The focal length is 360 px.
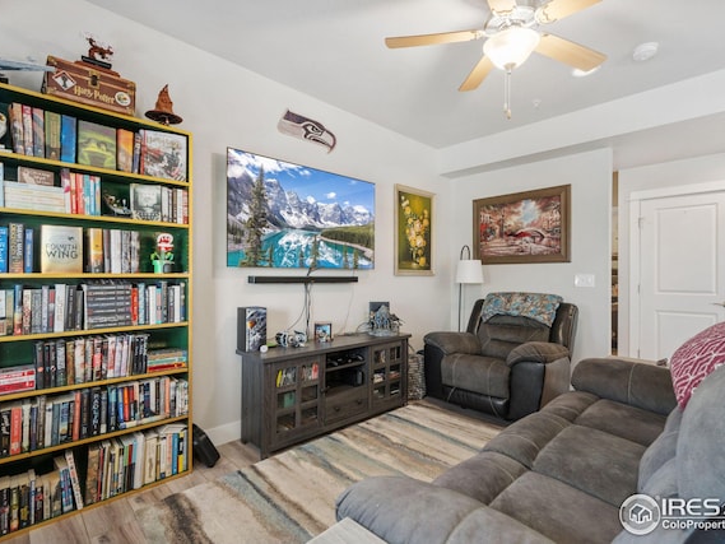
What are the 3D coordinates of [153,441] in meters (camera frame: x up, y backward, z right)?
(-0.95, -2.02, -1.17)

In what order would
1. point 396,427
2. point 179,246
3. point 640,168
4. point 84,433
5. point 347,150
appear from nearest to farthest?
point 84,433
point 179,246
point 396,427
point 347,150
point 640,168

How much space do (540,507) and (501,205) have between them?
3.52 metres

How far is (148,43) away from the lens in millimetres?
2243

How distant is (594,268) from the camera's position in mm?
3405

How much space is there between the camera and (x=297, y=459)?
2.28 m

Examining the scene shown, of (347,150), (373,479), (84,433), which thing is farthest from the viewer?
(347,150)

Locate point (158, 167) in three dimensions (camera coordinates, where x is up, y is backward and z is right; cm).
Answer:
(60, -207, -117)

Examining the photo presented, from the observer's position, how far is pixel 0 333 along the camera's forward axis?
5.35 feet

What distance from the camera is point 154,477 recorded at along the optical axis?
202 centimetres

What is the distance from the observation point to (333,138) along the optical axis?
324 cm

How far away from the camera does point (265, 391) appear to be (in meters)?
2.29

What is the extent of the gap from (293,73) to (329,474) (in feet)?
9.15

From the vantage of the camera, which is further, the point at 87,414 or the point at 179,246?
the point at 179,246

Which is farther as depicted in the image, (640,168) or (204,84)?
(640,168)

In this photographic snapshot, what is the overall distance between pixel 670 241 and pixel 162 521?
494 centimetres

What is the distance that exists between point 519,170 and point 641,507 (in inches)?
148

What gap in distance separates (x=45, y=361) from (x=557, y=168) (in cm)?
430

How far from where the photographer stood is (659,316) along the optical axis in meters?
3.80

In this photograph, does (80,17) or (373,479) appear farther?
(80,17)

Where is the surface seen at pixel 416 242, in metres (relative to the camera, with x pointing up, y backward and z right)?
(0.33, -4.04, 0.61)

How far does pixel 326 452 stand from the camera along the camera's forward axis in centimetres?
236

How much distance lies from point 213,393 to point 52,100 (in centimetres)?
188
